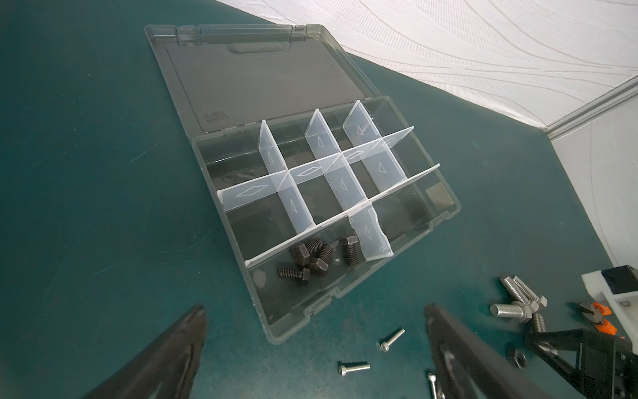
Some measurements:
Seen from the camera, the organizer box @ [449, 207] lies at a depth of 31.6 centimetres.
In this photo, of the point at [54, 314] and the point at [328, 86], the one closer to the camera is the point at [54, 314].
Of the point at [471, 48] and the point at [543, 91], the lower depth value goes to the point at [471, 48].
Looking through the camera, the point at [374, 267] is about 23.5 centimetres away.
